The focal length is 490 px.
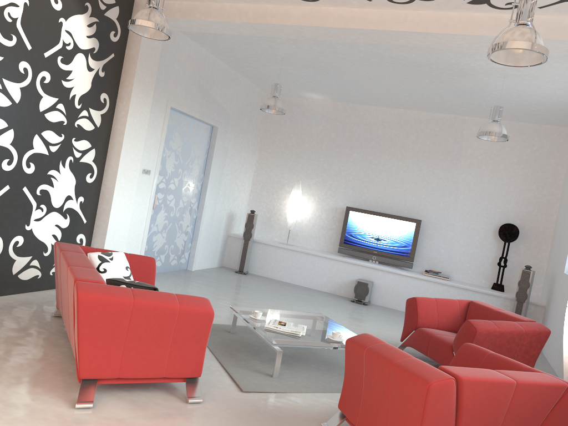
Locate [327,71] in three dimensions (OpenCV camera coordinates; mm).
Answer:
(660, -2140, 7456)

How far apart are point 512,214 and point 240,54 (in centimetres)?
520

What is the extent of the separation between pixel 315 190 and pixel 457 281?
10.0 feet

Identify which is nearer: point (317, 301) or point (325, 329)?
point (325, 329)

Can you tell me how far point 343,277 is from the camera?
28.4 ft

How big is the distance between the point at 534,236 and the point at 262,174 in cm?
505

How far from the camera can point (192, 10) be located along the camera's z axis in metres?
5.62

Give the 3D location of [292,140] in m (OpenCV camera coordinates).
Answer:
(0.16, -1.44, 9.72)

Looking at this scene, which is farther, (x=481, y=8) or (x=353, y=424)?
(x=481, y=8)

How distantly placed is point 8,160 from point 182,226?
3514 millimetres

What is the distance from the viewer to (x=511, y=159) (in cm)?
835

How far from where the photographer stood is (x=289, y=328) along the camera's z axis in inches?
178

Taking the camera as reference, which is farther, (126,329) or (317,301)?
(317,301)

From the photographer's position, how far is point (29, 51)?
471cm

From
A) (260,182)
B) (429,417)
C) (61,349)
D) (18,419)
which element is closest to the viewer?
(429,417)

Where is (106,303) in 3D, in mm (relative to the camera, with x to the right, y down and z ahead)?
(-1096, 561, 3041)

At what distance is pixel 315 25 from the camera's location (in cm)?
510

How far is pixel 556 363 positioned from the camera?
20.0 ft

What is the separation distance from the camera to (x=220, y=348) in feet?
15.0

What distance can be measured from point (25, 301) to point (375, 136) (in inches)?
255

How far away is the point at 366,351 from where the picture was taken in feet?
10.1

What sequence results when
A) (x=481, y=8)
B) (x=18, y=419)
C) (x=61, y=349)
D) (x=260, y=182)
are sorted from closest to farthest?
1. (x=18, y=419)
2. (x=61, y=349)
3. (x=481, y=8)
4. (x=260, y=182)

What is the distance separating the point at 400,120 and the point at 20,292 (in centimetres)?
672
